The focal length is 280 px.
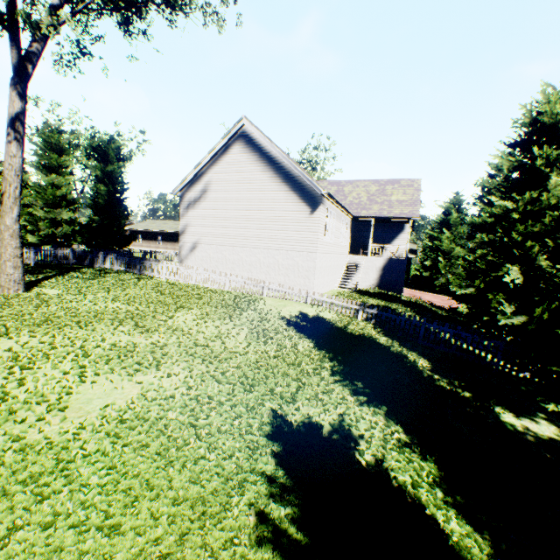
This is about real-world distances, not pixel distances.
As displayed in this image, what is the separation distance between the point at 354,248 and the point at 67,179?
3028 centimetres

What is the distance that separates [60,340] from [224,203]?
13231mm

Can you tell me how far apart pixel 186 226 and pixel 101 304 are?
10153 millimetres

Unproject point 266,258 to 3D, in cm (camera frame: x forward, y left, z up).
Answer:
(1748, 85, 134)

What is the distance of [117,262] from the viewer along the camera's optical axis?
21359mm

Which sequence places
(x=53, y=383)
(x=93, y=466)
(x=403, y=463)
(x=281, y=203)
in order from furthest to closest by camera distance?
(x=281, y=203)
(x=53, y=383)
(x=403, y=463)
(x=93, y=466)

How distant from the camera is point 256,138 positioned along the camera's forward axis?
17.2m

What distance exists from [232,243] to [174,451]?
15190 millimetres

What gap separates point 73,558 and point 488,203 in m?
22.7

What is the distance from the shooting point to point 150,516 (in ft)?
10.5

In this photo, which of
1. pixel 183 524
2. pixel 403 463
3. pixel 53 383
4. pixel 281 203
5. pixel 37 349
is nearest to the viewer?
pixel 183 524

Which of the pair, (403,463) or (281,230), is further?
(281,230)

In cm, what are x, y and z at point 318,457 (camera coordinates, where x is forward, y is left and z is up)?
(457, -62, -289)

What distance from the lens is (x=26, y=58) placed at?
10977 mm

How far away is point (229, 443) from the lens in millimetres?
4562

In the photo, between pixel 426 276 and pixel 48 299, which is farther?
pixel 426 276

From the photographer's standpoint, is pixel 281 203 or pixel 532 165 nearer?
pixel 532 165

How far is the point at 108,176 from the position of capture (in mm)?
26734

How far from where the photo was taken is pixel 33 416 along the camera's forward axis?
173 inches

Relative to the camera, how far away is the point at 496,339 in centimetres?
1040

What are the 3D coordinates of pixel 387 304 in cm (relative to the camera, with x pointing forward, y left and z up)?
(1605, -614, -143)

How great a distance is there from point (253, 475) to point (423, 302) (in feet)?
61.7

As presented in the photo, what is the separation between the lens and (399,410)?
6289 millimetres
